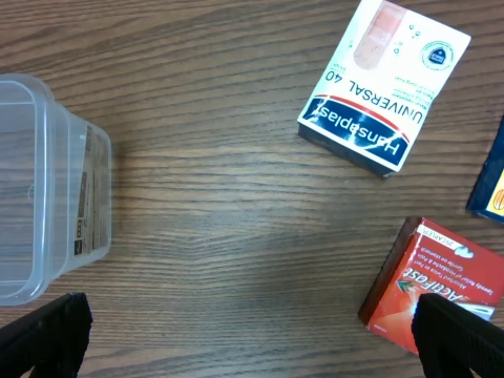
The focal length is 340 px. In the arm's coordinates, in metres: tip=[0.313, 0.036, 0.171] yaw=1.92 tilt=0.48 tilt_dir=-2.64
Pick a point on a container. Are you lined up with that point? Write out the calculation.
Container: at (13, 158)
Where the gripper would land: (264, 240)
Error right in the picture ≈ -0.224 m
Error up in the picture ≈ 0.069 m
Picture right, in the arm's axes = (cos(yaw), sin(yaw)) = (cos(1.92), sin(1.92)) = (-0.342, 0.940)
Picture up, in the arm's axes = (-sin(yaw), cos(yaw)) = (-0.940, -0.342)
Move = error right × picture right + error up × picture up = -0.224 × (-0.342, 0.940) + 0.069 × (-0.940, -0.342) = (0.012, -0.234) m
Goal = tip + move = (0.313, 0.036) + (0.012, -0.234) = (0.325, -0.198) m
Length of the move = √(0.012² + (-0.234)²) = 0.234 m
Lined up (within 0.02 m)? 0.234 ≥ 0.02, so no
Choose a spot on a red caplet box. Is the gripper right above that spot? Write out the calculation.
Red caplet box: at (440, 264)
Where the gripper would land: (264, 240)
Error right in the picture ≈ 0.121 m
Error up in the picture ≈ -0.011 m
Picture right, in the arm's axes = (cos(yaw), sin(yaw)) = (cos(1.92), sin(1.92)) = (-0.342, 0.940)
Picture up, in the arm's axes = (-sin(yaw), cos(yaw)) = (-0.940, -0.342)
Move = error right × picture right + error up × picture up = 0.121 × (-0.342, 0.940) + (-0.011) × (-0.940, -0.342) = (-0.031, 0.118) m
Goal = tip + move = (0.313, 0.036) + (-0.031, 0.118) = (0.282, 0.154) m
Length of the move = √((-0.031)² + 0.118²) = 0.122 m
Lined up (within 0.02 m)? 0.122 ≥ 0.02, so no
